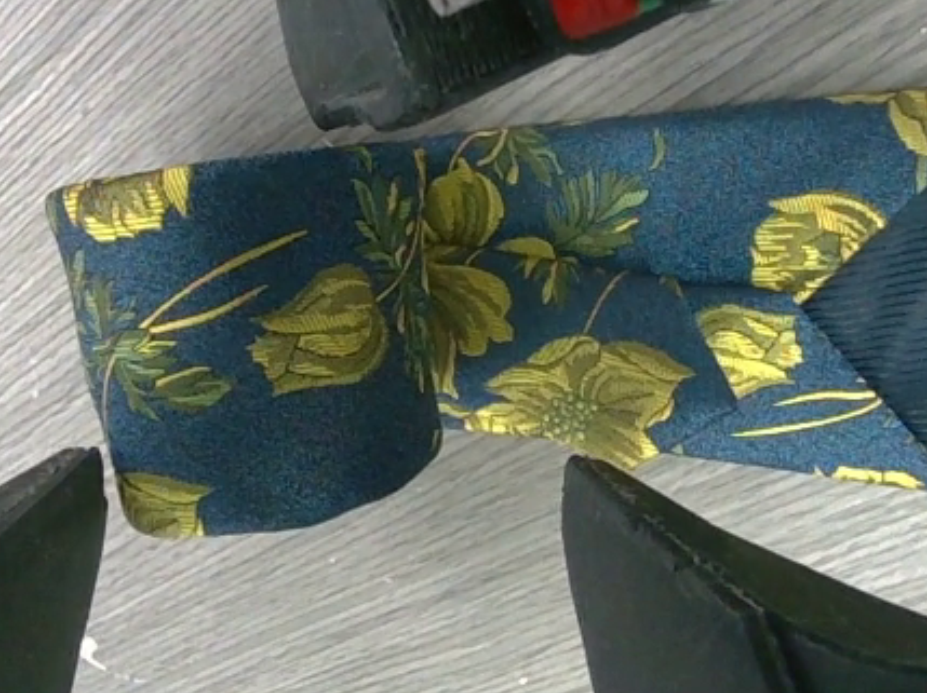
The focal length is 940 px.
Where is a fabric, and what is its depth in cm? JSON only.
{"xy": [858, 288], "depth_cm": 15.9}
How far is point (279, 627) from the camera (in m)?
0.242
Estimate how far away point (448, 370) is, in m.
0.185
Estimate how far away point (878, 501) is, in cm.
17.8
